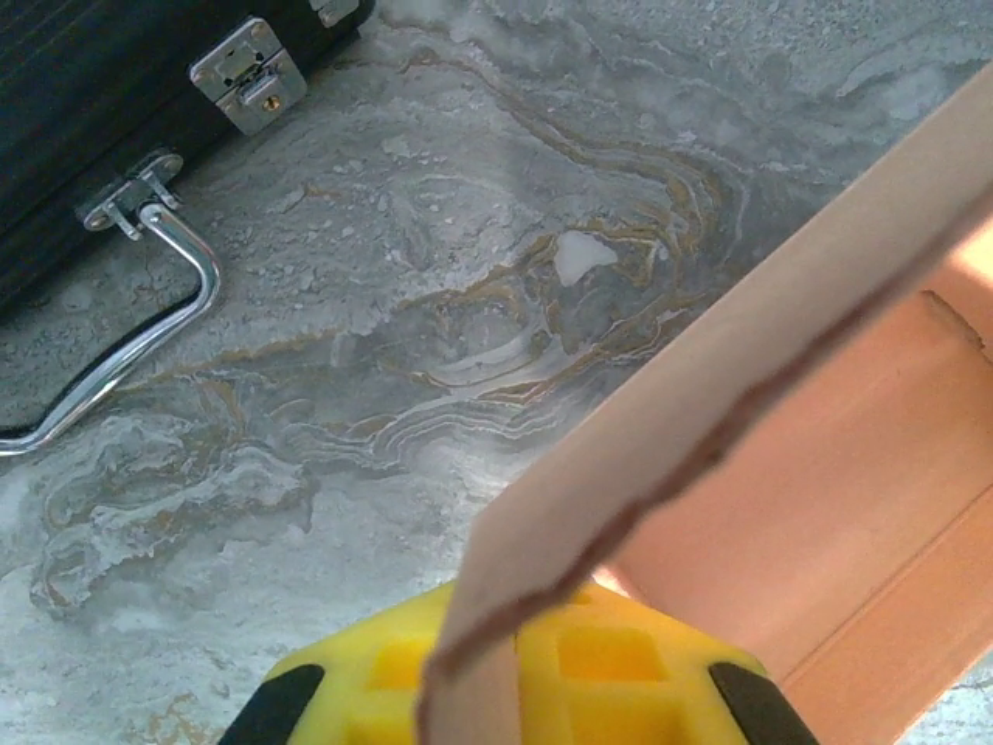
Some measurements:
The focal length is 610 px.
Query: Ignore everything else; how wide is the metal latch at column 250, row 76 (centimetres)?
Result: My estimate is 2.7 centimetres.
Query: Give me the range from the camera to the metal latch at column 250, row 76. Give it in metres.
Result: Looks like 0.180 metres.
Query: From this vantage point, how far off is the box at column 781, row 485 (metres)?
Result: About 0.203 metres.
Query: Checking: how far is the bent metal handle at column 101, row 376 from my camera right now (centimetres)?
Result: It's 20.4 centimetres away.
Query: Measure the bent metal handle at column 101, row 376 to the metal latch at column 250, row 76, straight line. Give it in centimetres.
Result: Around 11.1 centimetres, point to point.
